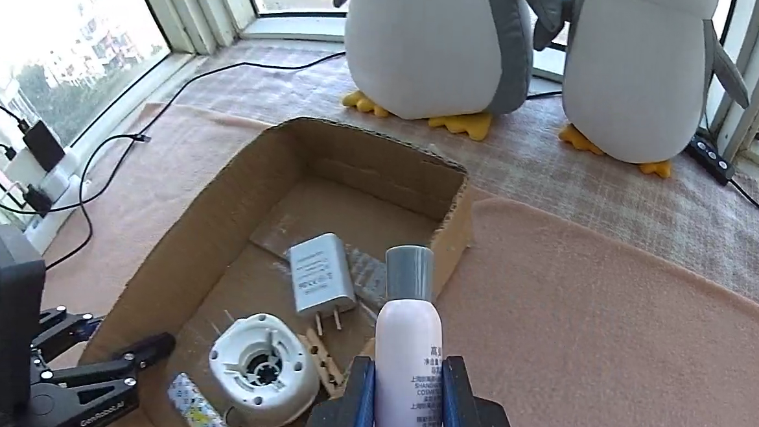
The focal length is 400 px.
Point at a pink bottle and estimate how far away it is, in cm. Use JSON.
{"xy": [409, 392], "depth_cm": 10.5}
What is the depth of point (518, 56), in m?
0.287
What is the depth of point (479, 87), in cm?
30.4
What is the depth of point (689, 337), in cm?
21.9
